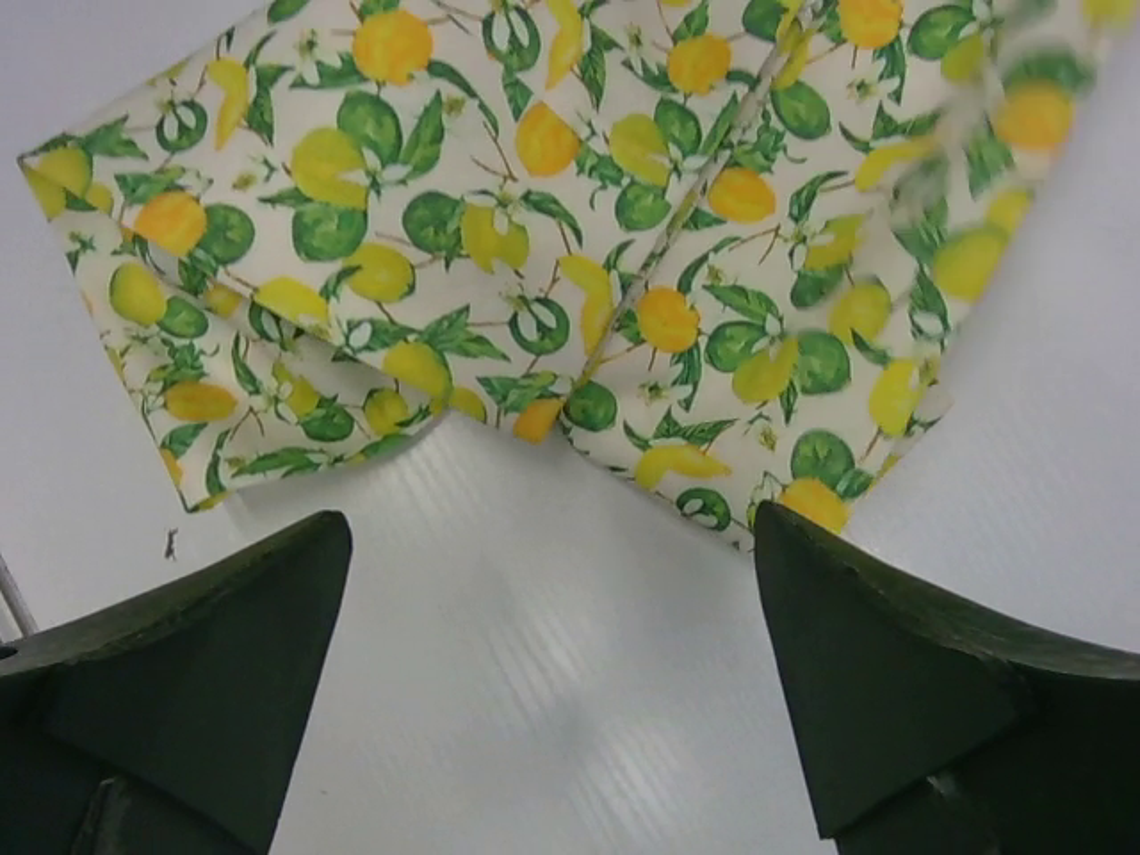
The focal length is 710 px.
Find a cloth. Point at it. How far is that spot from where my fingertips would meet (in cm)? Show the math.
Where the fingertips would meet: pixel (548, 523), depth: about 14.9 cm
Cloth: pixel (686, 236), depth: about 24.5 cm
Forward = object depth - fingertip depth = 24.5 - 14.9 = 9.6 cm
Right of the fingertips: about 4.5 cm
Down from the fingertips: about -8.8 cm
Total distance = sqrt(forward^2 + right^2 + down^2) = sqrt(9.6^2 + 4.5^2 + (-8.8)^2) = 13.8 cm
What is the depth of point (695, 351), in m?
0.239
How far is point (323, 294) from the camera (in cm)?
22.0
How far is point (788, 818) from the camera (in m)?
0.242
